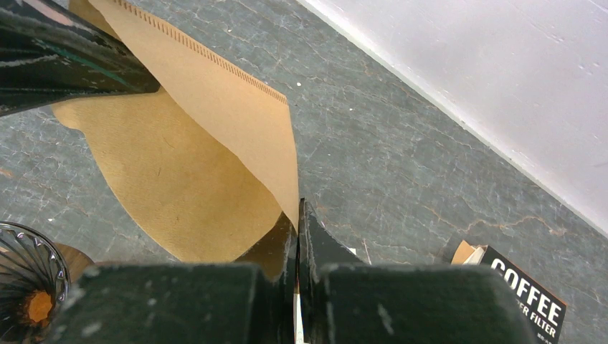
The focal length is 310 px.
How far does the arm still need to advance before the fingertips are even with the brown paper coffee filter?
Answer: 17 mm
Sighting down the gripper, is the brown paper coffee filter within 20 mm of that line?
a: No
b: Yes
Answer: a
